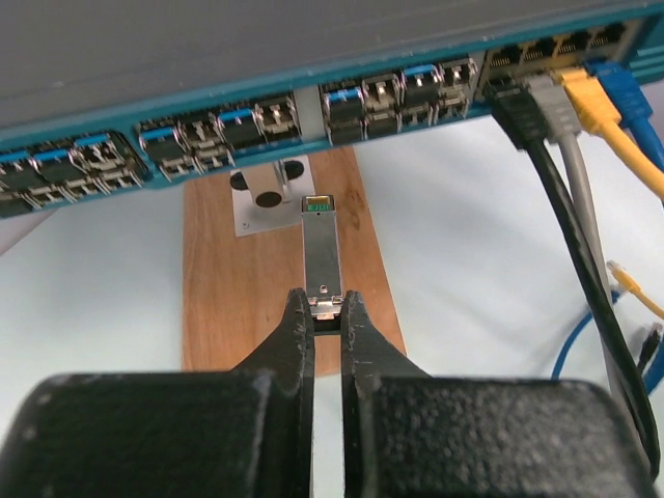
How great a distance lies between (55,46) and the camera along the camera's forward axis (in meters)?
0.16

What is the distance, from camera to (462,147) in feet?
1.67

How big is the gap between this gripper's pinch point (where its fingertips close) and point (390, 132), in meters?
0.07

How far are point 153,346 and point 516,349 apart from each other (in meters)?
0.37

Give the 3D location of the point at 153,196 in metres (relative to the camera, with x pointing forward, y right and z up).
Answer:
(0.509, -0.230, 0.070)

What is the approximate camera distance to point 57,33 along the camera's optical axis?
16.1 centimetres

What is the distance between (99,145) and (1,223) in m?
0.46

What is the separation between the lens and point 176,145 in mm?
146

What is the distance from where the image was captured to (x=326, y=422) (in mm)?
85

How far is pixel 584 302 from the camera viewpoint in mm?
407

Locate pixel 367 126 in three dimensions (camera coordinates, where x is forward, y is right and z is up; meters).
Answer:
(0.158, 0.013, 0.049)

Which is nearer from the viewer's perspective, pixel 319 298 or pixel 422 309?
pixel 319 298

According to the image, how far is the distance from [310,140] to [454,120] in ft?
0.21

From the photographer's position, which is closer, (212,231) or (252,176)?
(252,176)

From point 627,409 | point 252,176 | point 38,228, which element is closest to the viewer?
point 627,409

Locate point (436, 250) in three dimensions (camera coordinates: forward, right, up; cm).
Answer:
(44.8, 11.1, 0.2)

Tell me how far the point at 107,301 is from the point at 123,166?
352 mm

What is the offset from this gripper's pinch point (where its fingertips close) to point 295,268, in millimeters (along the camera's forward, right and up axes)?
(288, -41, 1)

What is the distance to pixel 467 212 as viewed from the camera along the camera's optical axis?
46.7cm

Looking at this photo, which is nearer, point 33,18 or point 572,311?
point 33,18

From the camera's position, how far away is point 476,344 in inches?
15.65

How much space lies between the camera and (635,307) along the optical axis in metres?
0.40

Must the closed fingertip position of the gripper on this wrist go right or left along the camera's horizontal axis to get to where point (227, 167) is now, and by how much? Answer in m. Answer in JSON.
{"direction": "left", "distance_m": 0.043}

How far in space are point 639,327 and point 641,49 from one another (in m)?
0.32

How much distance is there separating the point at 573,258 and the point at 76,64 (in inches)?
7.76

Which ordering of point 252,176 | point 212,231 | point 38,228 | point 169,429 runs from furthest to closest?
point 38,228 > point 212,231 > point 252,176 > point 169,429

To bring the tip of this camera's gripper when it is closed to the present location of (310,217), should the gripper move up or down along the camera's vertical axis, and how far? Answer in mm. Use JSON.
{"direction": "up", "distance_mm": 31}
